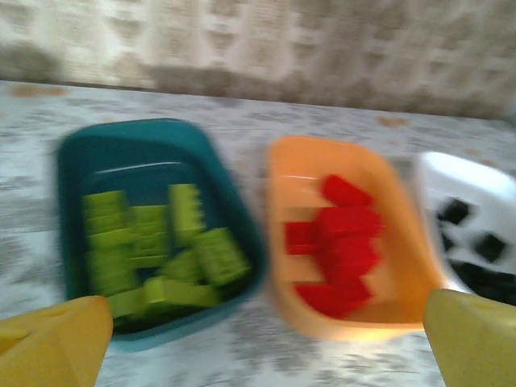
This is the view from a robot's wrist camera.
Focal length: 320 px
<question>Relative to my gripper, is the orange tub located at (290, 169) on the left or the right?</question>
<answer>right</answer>
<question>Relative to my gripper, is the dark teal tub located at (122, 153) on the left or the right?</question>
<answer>left</answer>
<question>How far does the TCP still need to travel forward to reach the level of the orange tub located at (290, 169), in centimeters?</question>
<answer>33.3 centimeters</answer>
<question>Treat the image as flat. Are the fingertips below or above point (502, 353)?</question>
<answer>above</answer>
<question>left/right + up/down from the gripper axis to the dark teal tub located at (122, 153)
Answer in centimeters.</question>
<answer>16.8 centimeters left, 4.7 centimeters down</answer>
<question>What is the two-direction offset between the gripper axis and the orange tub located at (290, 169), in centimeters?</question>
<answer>3.8 centimeters right, 8.6 centimeters down</answer>
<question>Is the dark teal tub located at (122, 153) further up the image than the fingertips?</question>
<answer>yes</answer>
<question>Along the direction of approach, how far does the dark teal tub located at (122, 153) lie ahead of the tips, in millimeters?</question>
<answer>286 millimeters</answer>
